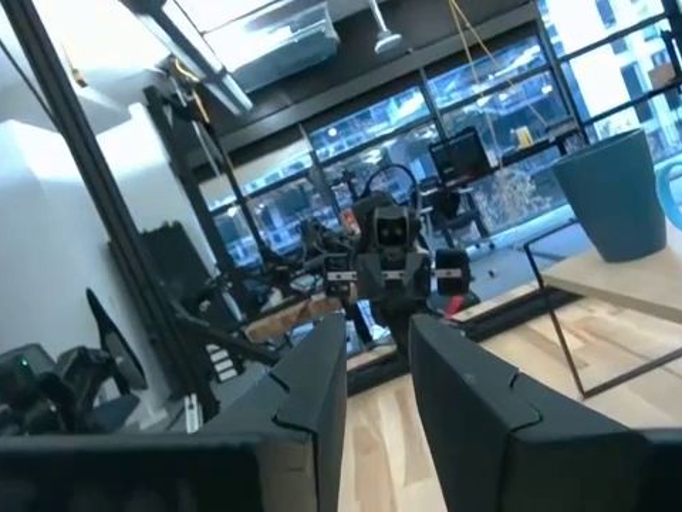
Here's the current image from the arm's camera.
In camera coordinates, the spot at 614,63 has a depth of 4.2 m.
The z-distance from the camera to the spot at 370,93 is 4.4 m.
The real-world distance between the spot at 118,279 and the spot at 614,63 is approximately 5.1 m.
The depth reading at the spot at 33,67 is 0.7 m.
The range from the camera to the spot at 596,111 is 4.2 m.
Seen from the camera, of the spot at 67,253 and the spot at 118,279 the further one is the spot at 118,279.
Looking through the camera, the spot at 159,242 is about 3.6 m away.
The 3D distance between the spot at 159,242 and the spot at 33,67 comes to 3.0 m.
